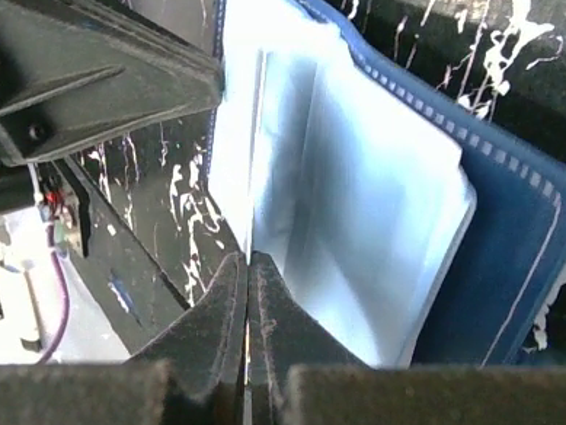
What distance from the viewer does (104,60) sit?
191 mm

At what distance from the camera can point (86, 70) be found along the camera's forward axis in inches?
7.59

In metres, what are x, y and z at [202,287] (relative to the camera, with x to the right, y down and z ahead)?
(-0.043, 0.040, 0.305)

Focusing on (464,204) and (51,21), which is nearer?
(464,204)

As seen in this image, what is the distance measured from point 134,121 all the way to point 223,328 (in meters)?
0.13

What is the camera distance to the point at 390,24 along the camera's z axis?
0.15 meters

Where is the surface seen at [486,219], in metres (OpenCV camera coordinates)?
(0.044, 0.001, 0.124)

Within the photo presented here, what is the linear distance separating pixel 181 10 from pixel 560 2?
164 millimetres

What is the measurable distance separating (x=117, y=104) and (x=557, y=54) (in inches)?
5.69

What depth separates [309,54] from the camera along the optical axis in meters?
0.16

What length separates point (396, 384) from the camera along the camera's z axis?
0.03m

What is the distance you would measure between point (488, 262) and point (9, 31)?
0.16 m

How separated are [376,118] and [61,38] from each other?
112mm

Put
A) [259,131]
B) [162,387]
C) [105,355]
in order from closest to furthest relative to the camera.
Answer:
[162,387], [259,131], [105,355]

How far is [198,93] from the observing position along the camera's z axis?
0.20 meters

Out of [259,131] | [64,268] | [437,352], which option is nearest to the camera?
[437,352]

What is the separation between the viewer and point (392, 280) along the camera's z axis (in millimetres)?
143

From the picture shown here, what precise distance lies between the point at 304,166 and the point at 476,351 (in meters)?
0.07

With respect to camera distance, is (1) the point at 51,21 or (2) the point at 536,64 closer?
(2) the point at 536,64

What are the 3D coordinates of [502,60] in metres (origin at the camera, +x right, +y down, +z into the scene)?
(0.050, -0.035, 0.132)

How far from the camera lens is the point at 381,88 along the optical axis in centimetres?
13.8

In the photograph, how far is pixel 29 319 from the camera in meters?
0.81
